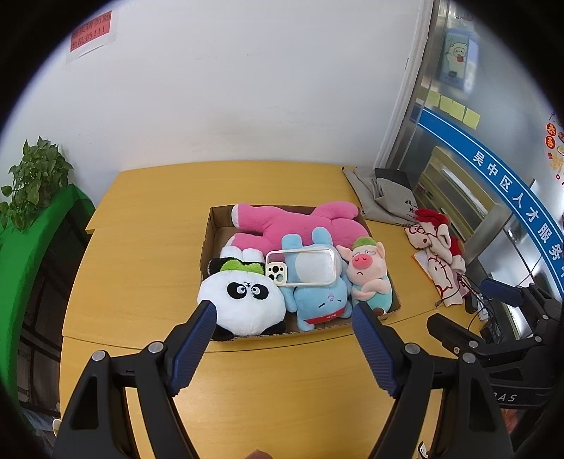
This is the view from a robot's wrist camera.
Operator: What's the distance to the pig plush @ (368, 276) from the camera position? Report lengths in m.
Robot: 0.438m
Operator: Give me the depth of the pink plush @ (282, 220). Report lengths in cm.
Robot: 53.0cm
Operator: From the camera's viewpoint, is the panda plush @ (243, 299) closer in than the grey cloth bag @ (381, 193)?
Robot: Yes
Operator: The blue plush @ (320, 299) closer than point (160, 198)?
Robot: Yes
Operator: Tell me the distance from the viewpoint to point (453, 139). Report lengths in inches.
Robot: 22.7in
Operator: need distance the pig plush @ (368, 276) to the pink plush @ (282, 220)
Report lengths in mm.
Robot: 241mm
